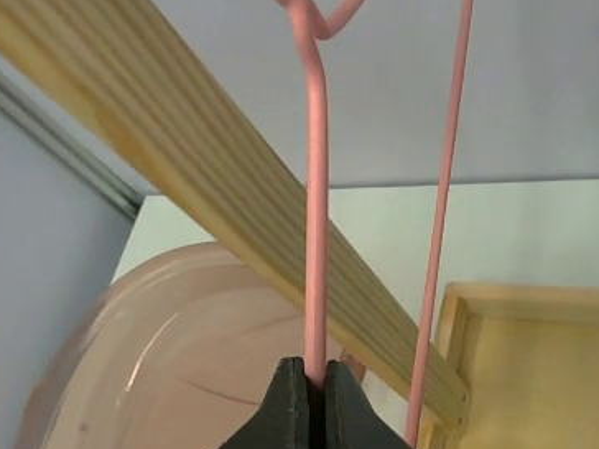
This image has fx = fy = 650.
**Question:** Which is the more distant of the spot at (380, 56) and the spot at (63, 40)?
**Answer:** the spot at (380, 56)

**Question:** What's the z-distance of the spot at (83, 433) from the camera, in cm? Roughly is fine.
**Answer:** ~73 cm

**Question:** what depth is the spot at (578, 291) at
Answer in cm. Roughly is fine.
**Answer:** ~56 cm

**Question:** Please tell me the depth of the spot at (417, 15) as seen from the camera. Answer in cm. Roughly is fine.
**Answer:** ~55 cm

**Question:** Would the spot at (63, 69) be more than 40 cm from the camera in this shot?
**Answer:** no

**Question:** what depth is the spot at (56, 257) at
Answer in cm. Roughly is fine.
**Answer:** ~88 cm

**Question:** Please estimate how far the spot at (56, 257) lies from the spot at (63, 40). Answer in cm. Roughly is fine.
**Answer:** ~75 cm

